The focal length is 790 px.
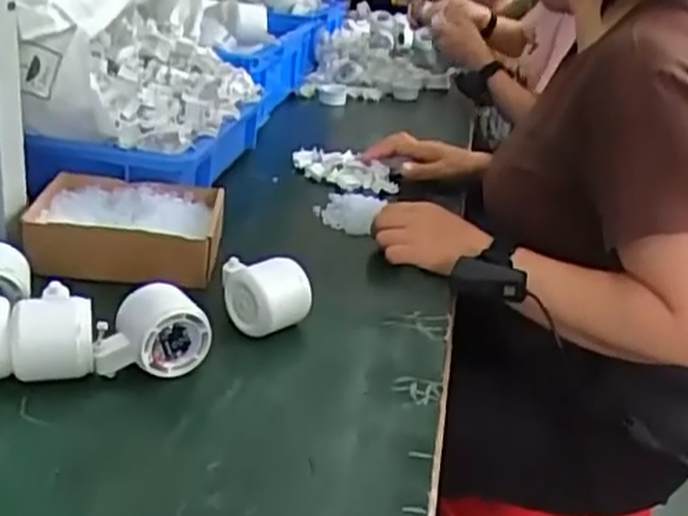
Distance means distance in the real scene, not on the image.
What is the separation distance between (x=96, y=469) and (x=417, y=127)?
1643 millimetres

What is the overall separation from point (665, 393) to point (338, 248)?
41.8 centimetres

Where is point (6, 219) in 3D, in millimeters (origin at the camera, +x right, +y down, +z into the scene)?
(-315, -36, 753)

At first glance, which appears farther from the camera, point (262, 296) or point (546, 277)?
point (546, 277)

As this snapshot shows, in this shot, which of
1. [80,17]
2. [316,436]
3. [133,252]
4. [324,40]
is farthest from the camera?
[324,40]

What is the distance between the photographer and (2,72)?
71.5 cm

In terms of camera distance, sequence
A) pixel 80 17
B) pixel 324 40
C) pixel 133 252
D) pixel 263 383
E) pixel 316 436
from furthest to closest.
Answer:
pixel 324 40 → pixel 80 17 → pixel 133 252 → pixel 263 383 → pixel 316 436

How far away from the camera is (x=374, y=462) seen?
0.54 metres

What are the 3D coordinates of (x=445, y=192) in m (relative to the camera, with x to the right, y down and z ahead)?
(0.149, -0.096, 1.147)

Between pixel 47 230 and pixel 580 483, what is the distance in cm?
63.0

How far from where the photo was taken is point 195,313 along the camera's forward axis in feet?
1.98

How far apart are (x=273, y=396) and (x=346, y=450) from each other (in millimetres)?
79

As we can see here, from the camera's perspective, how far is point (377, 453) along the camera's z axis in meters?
0.55

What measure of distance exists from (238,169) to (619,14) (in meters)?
0.53

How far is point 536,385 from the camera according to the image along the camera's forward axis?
86.1 centimetres

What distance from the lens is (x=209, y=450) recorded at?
0.53 meters

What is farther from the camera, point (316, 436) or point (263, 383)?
point (263, 383)

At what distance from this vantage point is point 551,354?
888mm

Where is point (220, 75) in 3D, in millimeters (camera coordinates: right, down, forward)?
(-164, -245, 1059)

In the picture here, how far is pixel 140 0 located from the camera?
1.07 m

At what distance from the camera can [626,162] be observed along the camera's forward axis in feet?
2.66

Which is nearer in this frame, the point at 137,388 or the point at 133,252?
the point at 137,388
